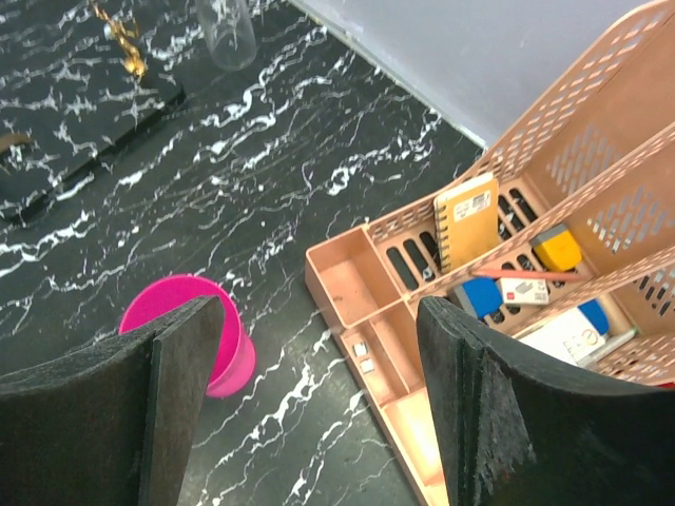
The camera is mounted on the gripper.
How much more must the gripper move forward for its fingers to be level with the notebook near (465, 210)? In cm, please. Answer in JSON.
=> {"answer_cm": 23.8}
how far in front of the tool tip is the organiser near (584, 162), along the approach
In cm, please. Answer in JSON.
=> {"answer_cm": 27.7}
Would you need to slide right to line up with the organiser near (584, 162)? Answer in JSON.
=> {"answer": true}
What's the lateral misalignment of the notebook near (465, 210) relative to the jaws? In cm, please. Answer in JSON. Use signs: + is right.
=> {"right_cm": 14.9}
